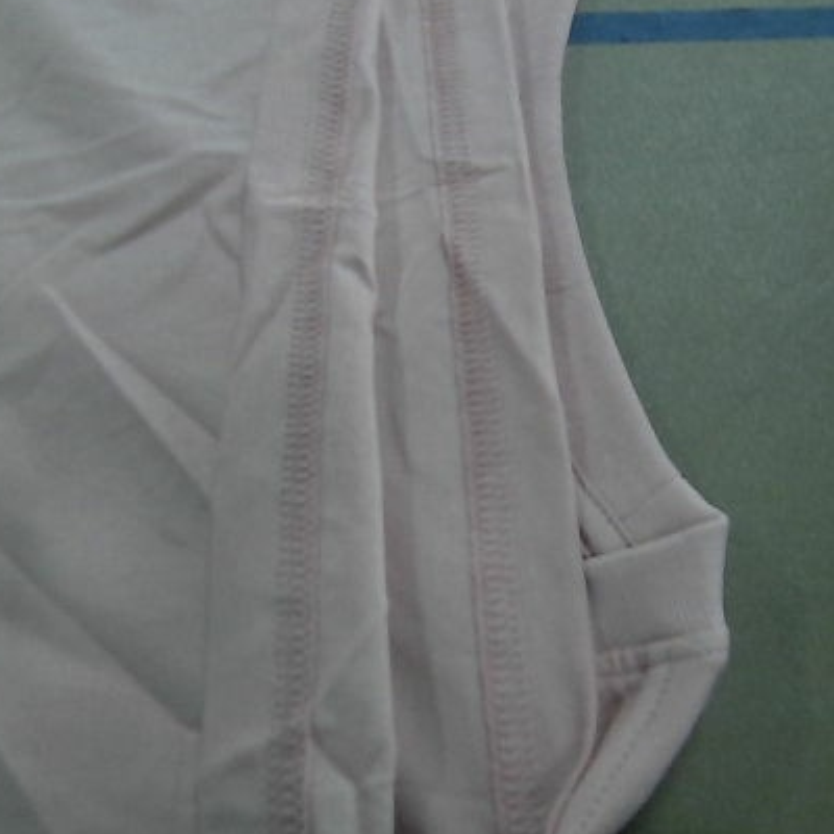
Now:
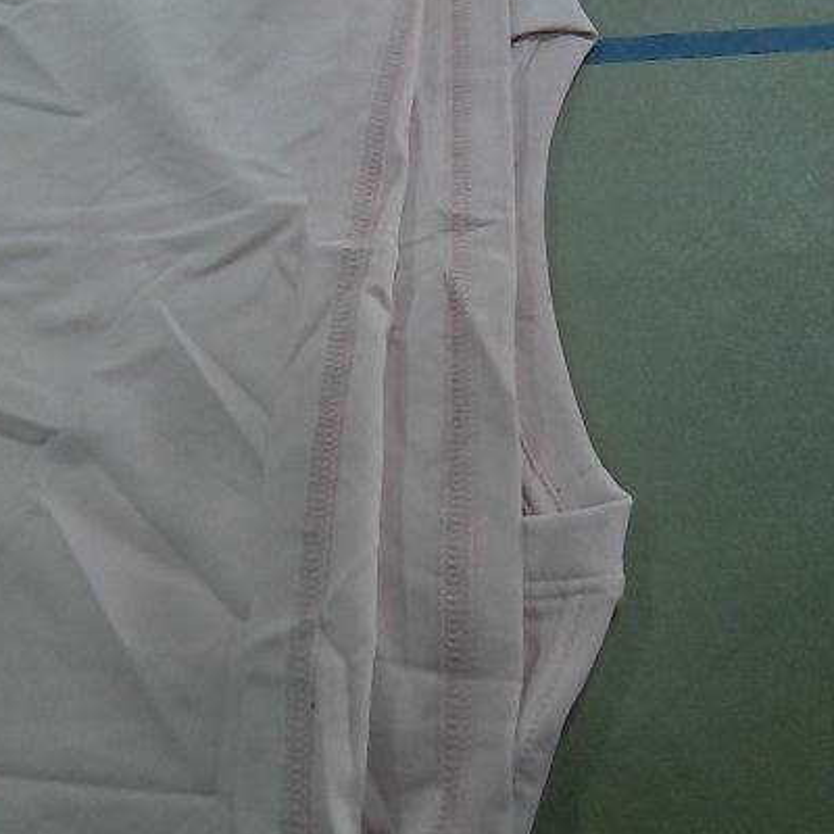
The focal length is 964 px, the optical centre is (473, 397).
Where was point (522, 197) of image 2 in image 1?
[533, 139]
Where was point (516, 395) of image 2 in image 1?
[556, 394]
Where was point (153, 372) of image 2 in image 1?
[43, 382]
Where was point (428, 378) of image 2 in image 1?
[433, 376]
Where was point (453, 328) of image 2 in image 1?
[461, 309]
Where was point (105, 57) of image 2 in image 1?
out of view
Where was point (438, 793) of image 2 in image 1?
out of view
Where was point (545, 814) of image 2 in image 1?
out of view
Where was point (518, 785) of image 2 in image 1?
out of view
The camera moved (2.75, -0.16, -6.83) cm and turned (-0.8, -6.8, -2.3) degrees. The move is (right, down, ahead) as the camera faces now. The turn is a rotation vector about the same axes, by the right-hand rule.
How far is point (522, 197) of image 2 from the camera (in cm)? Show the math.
Same point in image 1: (533, 139)
Lens distortion: small
With the camera's turn undone = (533, 139) rotated by (0.8, 6.8, 2.3) degrees = (661, 125)
Disparity in x = 661 − 522 = 139 px
Pixels from centre = 661 − 473 = 188 px
Depth = (focal length × move right − pixels from centre × move ahead) ÷ disparity = (964 × 2.75 − 188 × (-6.83)) ÷ 139 = (2651 − (-1284.04)) ÷ 139 = 3935.04 ÷ 139 = 28.3 cm
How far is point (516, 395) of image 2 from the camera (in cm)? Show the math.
Same point in image 1: (556, 394)
Lens distortion: small
With the camera's turn undone = (556, 394) rotated by (0.8, 6.8, 2.3) degrees = (673, 386)
Disparity in x = 673 − 516 = 157 px
Pixels from centre = 673 − 473 = 200 px
Depth = (focal length × move right − pixels from centre × move ahead) ÷ disparity = (964 × 2.75 − 200 × (-6.83)) ÷ 157 = (2651 − (-1366)) ÷ 157 = 4017 ÷ 157 = 25.6 cm
